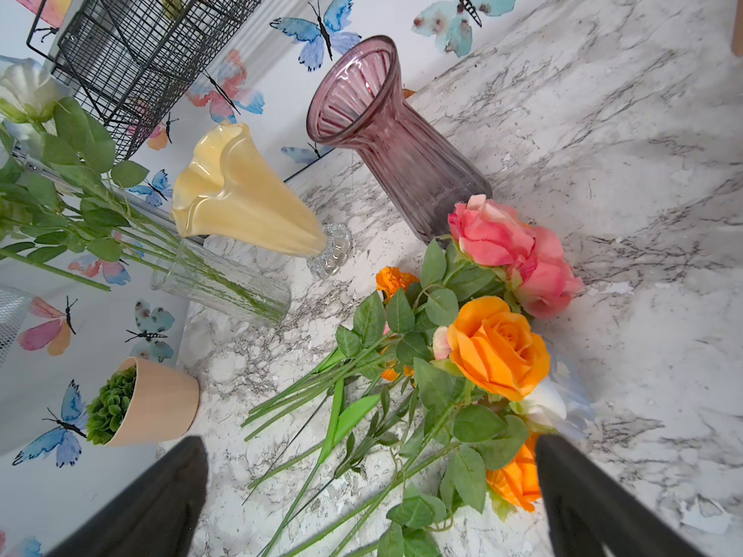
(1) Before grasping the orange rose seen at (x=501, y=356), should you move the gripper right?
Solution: Yes
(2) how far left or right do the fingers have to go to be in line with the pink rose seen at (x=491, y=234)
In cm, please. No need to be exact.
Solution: Close to 11cm right.
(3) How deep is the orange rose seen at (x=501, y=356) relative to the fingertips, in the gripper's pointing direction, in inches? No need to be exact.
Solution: 5in ahead.
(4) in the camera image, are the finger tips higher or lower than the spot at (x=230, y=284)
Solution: The finger tips are lower in the camera image.
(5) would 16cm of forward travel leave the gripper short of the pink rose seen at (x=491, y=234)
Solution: Yes
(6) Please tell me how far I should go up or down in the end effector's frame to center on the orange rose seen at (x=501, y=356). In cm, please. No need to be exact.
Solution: Move 7cm down.
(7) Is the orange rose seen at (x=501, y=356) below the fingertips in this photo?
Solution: No.
